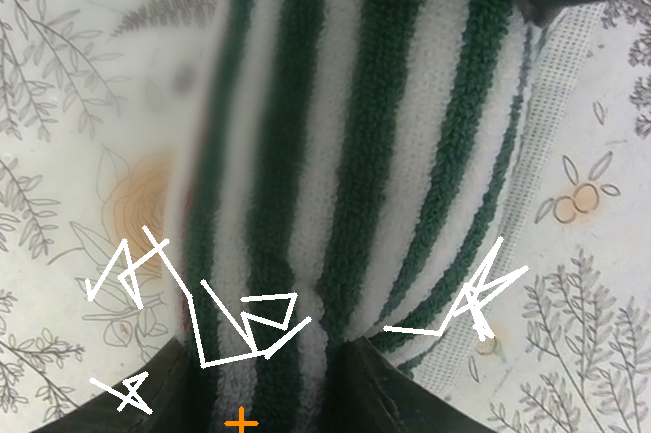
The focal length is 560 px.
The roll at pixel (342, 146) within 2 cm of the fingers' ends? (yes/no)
no
